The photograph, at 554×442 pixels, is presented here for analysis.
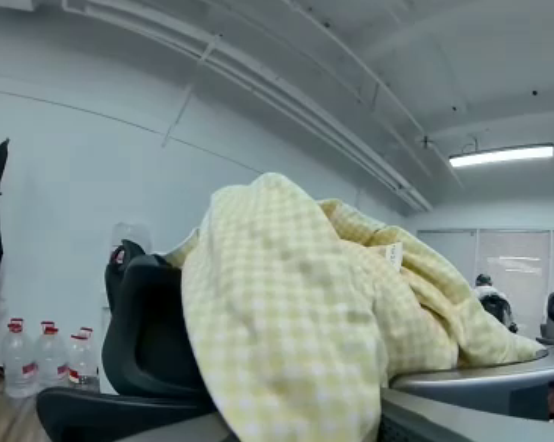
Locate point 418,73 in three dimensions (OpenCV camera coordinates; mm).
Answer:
(1498, -1821, 2208)

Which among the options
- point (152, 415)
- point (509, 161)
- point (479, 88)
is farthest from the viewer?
point (509, 161)

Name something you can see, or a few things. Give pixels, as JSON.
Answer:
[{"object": "cloth", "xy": [305, 344]}]

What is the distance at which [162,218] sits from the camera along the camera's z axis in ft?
6.12

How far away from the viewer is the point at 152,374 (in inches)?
7.97

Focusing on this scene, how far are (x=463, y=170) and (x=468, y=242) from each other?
1.28 m

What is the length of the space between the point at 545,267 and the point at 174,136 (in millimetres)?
4293

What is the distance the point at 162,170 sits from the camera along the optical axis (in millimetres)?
1909

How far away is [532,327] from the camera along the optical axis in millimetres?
1467

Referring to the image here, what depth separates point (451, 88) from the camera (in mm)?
2146

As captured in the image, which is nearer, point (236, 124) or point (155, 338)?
point (155, 338)

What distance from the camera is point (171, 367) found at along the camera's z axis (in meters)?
0.20

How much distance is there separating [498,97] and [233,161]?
3.09 metres

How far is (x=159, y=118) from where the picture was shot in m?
1.93

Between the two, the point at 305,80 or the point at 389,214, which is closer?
the point at 305,80

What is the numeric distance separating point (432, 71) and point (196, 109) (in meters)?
2.50

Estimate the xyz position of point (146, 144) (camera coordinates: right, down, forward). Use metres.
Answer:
(-1.074, -0.645, 1.857)

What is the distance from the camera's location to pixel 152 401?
173mm
